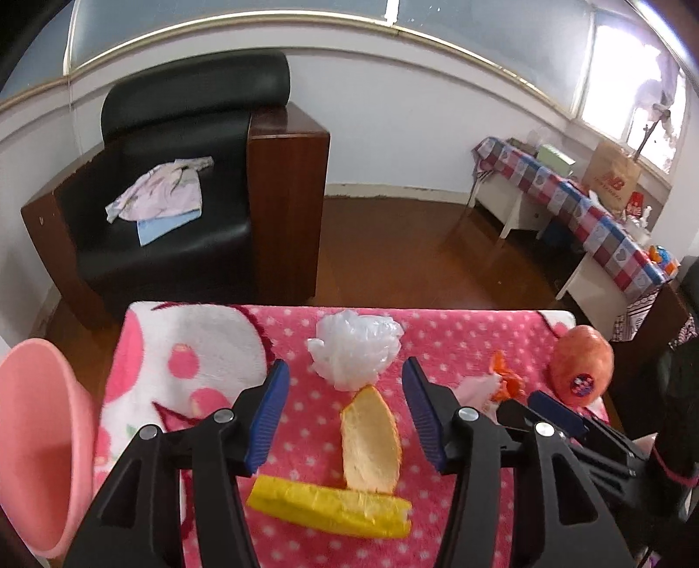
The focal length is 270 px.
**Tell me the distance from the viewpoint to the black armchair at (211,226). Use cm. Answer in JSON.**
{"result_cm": 56.7}

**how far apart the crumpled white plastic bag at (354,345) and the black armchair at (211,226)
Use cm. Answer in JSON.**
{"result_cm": 55.6}

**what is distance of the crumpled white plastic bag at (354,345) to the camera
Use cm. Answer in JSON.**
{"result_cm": 16.4}

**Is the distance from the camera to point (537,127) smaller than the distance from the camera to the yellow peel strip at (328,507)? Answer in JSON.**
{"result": false}

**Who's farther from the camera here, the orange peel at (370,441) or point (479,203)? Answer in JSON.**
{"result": "point (479,203)"}

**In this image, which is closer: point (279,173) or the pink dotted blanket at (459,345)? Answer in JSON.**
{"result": "pink dotted blanket at (459,345)"}

